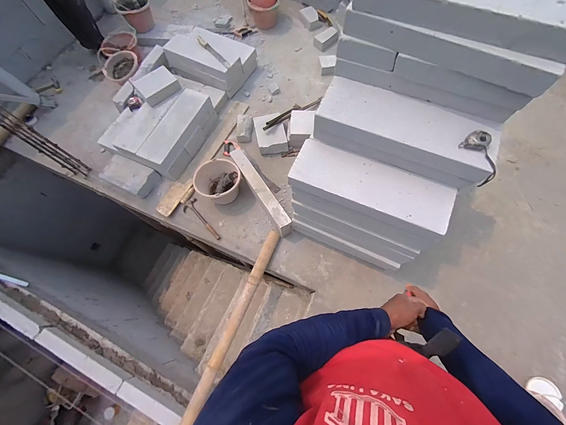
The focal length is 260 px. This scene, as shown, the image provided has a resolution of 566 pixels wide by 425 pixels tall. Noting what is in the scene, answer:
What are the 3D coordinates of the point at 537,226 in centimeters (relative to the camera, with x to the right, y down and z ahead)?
(143.2, 7.7, 144.6)

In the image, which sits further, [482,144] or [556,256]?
[556,256]

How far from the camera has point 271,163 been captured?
1793 millimetres

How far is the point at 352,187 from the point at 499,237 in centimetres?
111.7

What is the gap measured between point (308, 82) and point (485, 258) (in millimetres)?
1601

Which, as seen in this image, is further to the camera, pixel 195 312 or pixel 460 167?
pixel 195 312

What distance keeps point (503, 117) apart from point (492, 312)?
1.061m

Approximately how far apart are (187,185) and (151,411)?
4.063ft

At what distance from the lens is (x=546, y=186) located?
4.938ft

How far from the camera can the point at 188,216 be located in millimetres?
1621

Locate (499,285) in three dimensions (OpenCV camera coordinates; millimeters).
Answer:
(1162, 389, 1378)

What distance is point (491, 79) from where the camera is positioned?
0.721 m

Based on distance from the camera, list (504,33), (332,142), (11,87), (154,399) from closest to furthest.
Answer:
(504,33), (332,142), (154,399), (11,87)

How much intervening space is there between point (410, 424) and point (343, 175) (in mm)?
835

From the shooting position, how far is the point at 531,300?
4.390 feet

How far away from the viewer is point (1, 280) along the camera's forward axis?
1575 millimetres

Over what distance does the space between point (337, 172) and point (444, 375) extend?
0.723 m

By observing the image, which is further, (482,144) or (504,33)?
(482,144)

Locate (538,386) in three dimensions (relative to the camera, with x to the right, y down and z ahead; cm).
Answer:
(113.6, 77.3, 114.2)

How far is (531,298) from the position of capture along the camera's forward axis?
1339 mm

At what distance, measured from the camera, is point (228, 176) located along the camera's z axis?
1.521 m

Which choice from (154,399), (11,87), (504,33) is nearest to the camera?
(504,33)

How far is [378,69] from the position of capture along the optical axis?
87.0 centimetres
